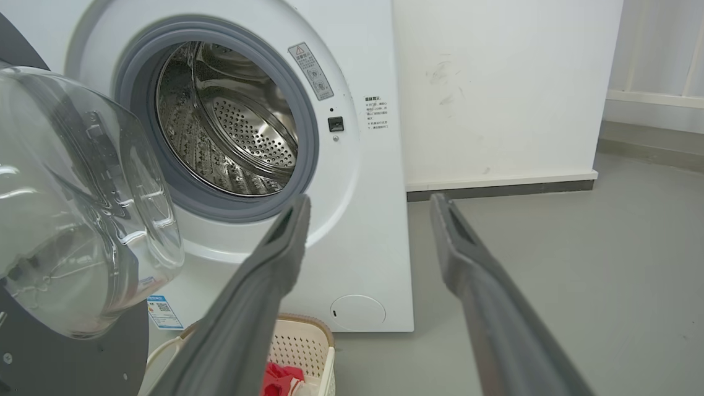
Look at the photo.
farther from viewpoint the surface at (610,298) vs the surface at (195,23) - The surface at (610,298)
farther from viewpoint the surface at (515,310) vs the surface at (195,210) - The surface at (195,210)
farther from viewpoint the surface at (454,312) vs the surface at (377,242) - The surface at (454,312)
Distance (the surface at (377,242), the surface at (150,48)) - 18.2 inches
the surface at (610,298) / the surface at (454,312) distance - 14.2 inches
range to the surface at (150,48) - 17.5 inches
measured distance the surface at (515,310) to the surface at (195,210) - 23.9 inches
